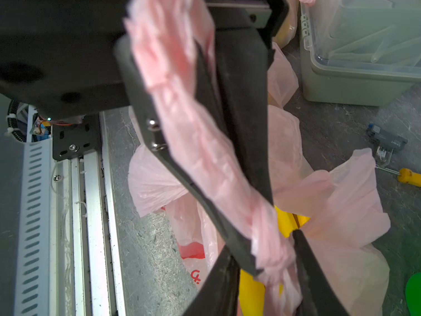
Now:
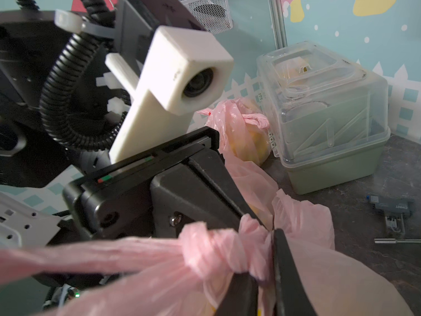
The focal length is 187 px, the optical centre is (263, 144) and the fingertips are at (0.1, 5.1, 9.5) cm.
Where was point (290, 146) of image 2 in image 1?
[331, 43]
